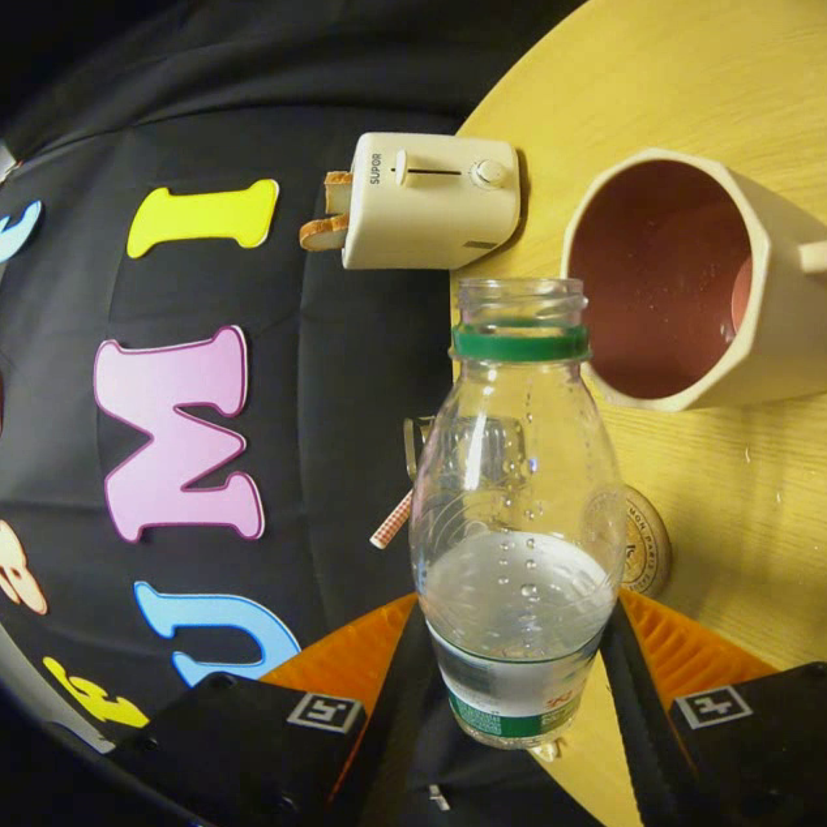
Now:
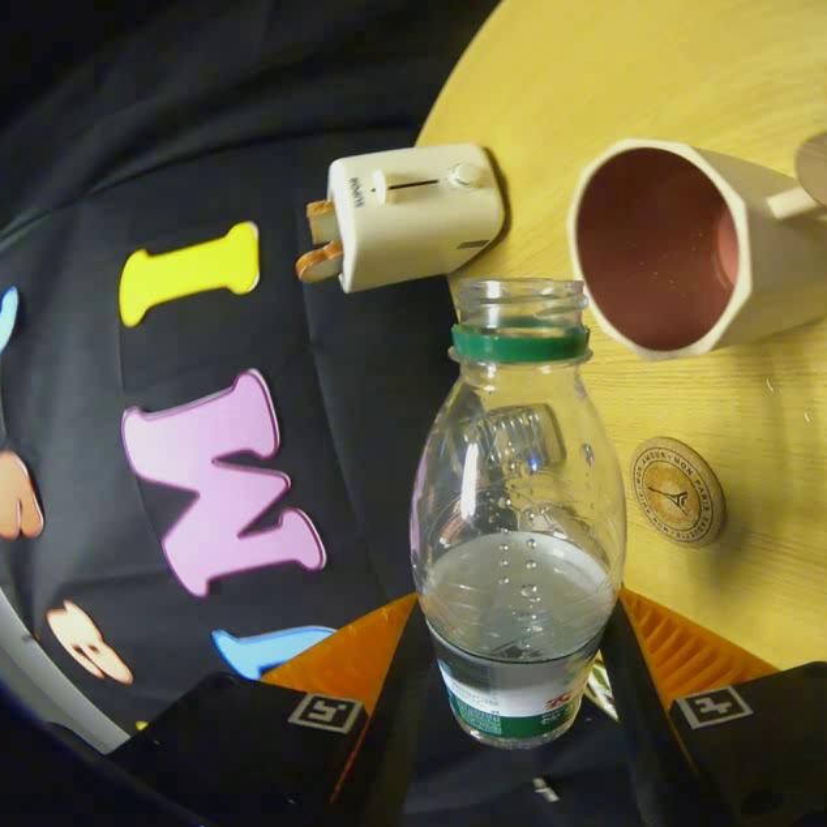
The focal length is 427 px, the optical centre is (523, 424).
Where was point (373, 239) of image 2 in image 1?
[380, 219]
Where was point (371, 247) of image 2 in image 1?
[376, 226]
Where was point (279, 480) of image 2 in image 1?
[235, 441]
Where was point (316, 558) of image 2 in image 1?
[253, 527]
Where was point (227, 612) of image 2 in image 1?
[154, 564]
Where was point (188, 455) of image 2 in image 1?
[153, 397]
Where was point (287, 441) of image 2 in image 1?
[252, 403]
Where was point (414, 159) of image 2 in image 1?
[442, 147]
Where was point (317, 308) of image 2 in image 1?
[314, 278]
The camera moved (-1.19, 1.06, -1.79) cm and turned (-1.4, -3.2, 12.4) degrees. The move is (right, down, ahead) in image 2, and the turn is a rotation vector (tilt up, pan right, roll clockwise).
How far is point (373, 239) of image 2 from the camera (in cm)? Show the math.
Match in image 1: (380, 219)
Lens distortion: too large to triangulate
Depth by eye: about 31.2 cm
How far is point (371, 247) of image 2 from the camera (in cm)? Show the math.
Match in image 1: (376, 226)
Lens distortion: too large to triangulate
Depth by eye: about 31.9 cm
